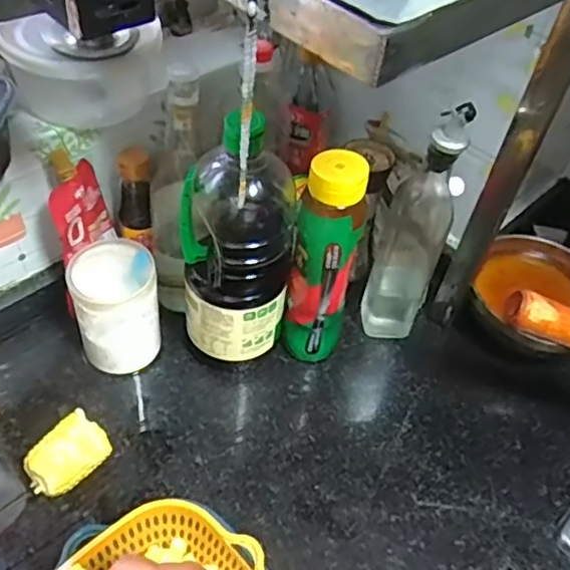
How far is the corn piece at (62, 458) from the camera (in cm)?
56.0
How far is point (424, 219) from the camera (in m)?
0.620
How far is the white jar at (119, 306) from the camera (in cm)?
63.9
